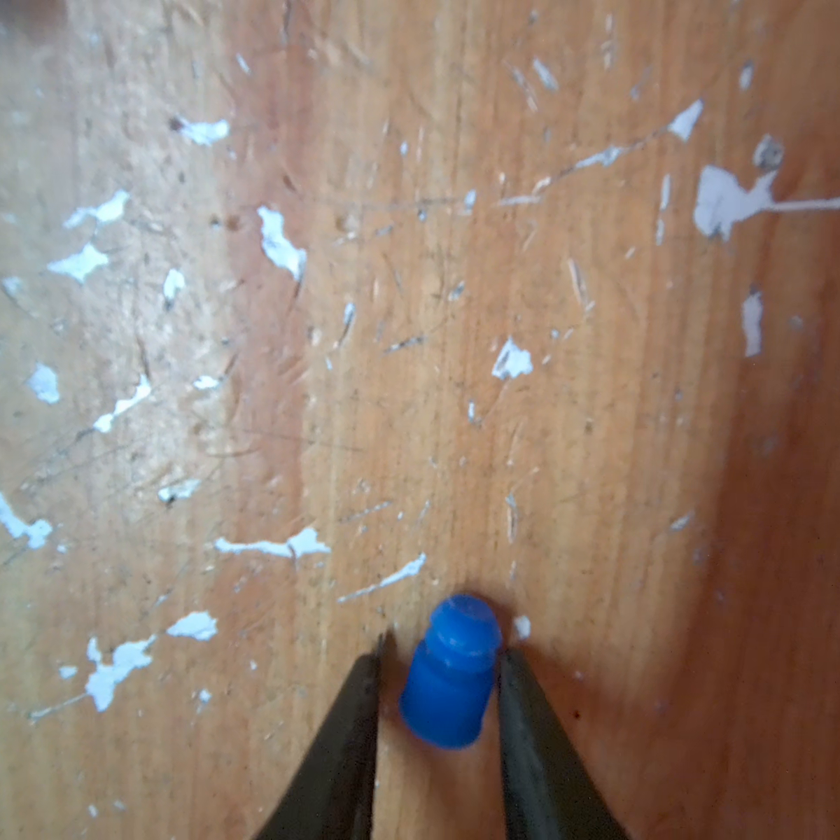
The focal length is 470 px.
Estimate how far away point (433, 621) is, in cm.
9.1
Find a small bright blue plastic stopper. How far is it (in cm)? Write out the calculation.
Location: (449, 687)
Edges: (414, 657), (493, 683)
Apparent span = sqrt((493 - 414)^2 + (683 - 657)^2) = 83 px
Real span ≈ 1.6 cm
Distance from the camera = focal length * real span / apparent span = 470 * 1.6 / 83 = 9.1 cm
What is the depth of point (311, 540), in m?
0.09
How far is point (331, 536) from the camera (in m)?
0.09
